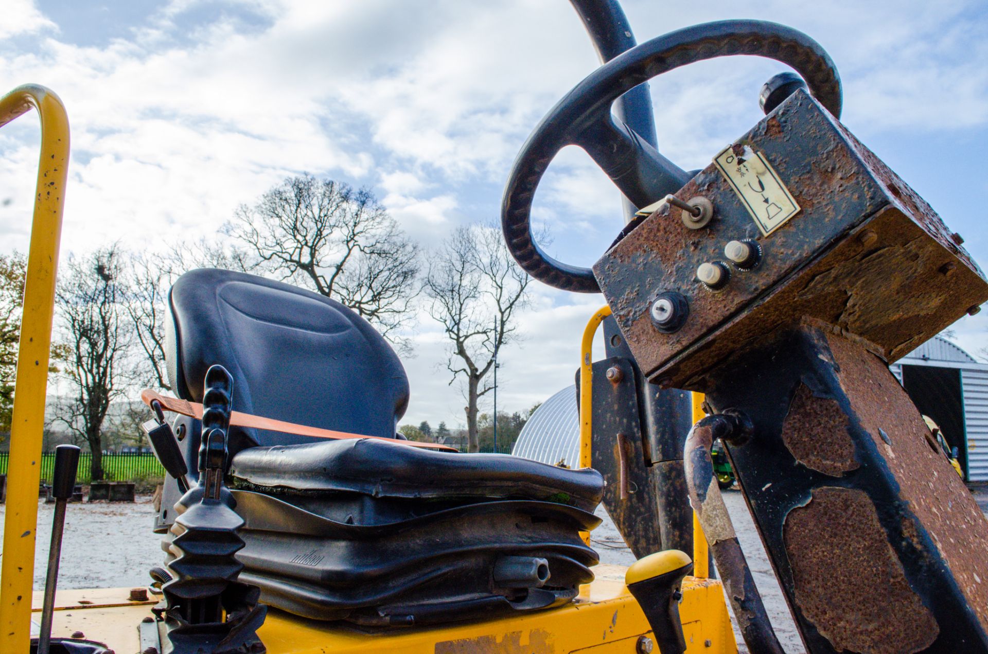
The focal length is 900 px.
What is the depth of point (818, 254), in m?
0.954
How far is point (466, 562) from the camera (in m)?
1.174
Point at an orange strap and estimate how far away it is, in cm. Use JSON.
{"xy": [265, 421], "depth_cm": 137.2}
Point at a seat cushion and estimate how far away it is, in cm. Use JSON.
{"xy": [408, 474], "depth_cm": 112.2}
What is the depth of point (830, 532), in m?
0.989
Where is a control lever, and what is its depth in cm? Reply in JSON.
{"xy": [166, 446], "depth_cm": 111.8}
